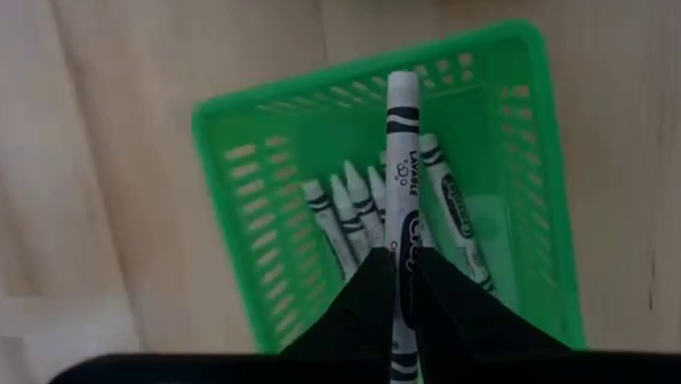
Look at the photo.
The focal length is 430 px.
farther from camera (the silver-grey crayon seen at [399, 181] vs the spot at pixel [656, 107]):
the spot at pixel [656, 107]
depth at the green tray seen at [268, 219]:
0.17 metres
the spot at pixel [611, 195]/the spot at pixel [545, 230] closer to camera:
the spot at pixel [545, 230]
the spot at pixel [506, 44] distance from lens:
0.12 metres
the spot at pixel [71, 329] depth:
0.27 metres
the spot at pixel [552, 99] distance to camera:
0.12 metres
